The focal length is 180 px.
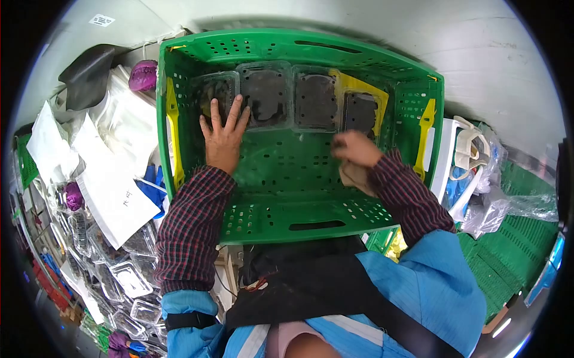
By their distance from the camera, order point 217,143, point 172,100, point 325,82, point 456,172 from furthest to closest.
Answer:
point 456,172, point 325,82, point 217,143, point 172,100

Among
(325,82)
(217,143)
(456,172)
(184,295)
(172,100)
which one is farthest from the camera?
(456,172)

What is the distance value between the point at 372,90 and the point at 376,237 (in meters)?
1.167

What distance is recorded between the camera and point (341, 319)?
0.145 metres

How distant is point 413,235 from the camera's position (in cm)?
29.2

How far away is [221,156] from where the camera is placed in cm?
34.4

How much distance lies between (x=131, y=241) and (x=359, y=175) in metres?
0.693

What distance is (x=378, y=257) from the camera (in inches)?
9.06

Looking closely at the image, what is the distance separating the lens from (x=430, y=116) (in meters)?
0.340

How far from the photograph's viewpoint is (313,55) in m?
0.347

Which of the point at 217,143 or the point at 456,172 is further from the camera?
the point at 456,172

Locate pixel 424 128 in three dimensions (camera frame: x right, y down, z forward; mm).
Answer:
(347, -144, 371)

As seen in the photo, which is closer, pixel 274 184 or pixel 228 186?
pixel 228 186

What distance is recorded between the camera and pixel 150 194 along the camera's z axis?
14.74 inches

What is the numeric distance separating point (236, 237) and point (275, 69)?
38.1cm

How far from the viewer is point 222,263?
2.917ft

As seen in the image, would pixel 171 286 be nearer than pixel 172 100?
Yes

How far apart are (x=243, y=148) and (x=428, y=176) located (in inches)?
19.38

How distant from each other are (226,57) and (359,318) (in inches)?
20.17

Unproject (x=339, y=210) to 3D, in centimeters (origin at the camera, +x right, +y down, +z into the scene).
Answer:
(13.0, 7.0, 47.7)

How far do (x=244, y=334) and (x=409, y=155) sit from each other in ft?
1.813

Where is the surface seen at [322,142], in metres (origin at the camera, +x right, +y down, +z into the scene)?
(0.089, -0.118, 0.507)

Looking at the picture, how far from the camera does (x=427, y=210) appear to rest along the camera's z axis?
27.5 cm
